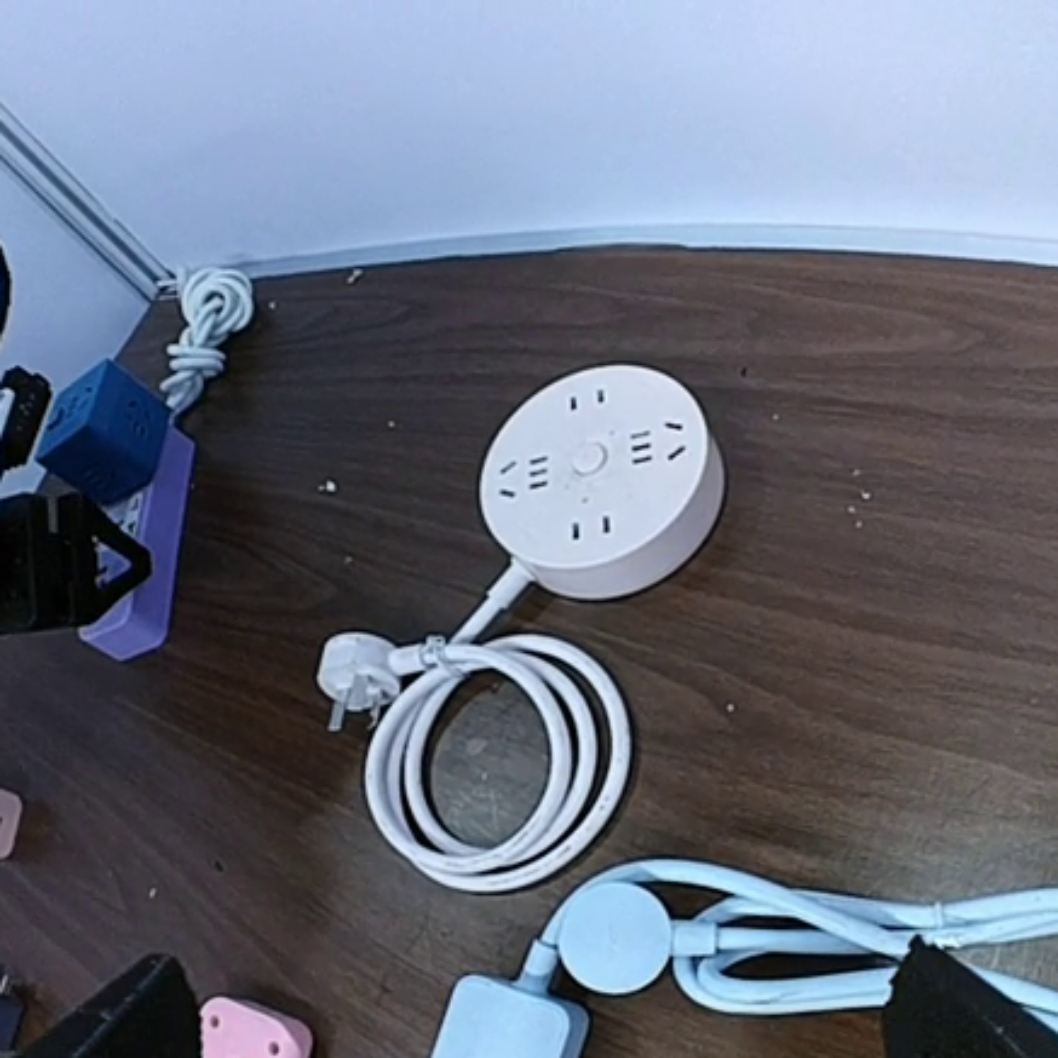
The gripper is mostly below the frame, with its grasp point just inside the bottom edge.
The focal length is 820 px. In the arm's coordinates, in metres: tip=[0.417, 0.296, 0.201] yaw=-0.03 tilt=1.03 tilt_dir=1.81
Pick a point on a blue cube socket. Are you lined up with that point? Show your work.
Blue cube socket: at (107, 429)
Going straight down, the gripper lands at: (763, 1015)
Error right in the image ≈ -0.317 m
Error up in the image ≈ 0.306 m
Image right, in the arm's axes = (cos(yaw), sin(yaw)) = (cos(-0.03), sin(-0.03)) = (1.000, -0.030)
Image up, in the arm's axes = (-sin(yaw), cos(yaw)) = (0.030, 1.000)
Move = error right × image right + error up × image up = -0.317 × (1.000, -0.030) + 0.306 × (0.030, 1.000) = (-0.308, 0.316) m
Goal = tip + move = (0.417, 0.296) + (-0.308, 0.316) = (0.109, 0.612) m
Length of the move = √((-0.308)² + 0.316²) = 0.441 m
Lined up (within 0.02 m)? 0.441 ≥ 0.02, so no
